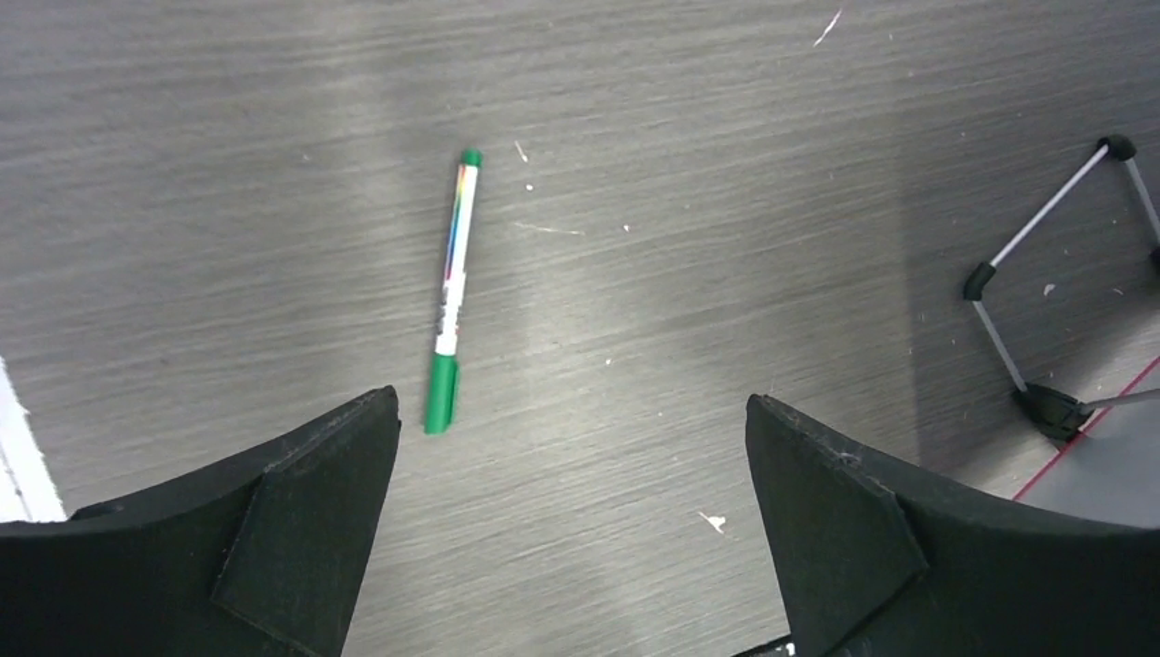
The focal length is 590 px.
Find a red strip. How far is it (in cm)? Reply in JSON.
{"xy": [1153, 366], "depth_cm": 43.4}
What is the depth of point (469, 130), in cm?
28.8
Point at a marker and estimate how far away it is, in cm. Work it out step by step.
Position in the image: (445, 366)
Opposite edges: (438, 432), (471, 150)
Span in pixels = sqrt((471 - 438)^2 + (432 - 150)^2) = 284 px
Real span: about 14.3 cm
Depth = focal length * real span / span in pixels = 590 * 14.3 / 284 = 29.7 cm
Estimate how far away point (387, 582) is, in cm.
31.9
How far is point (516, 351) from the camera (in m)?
0.314
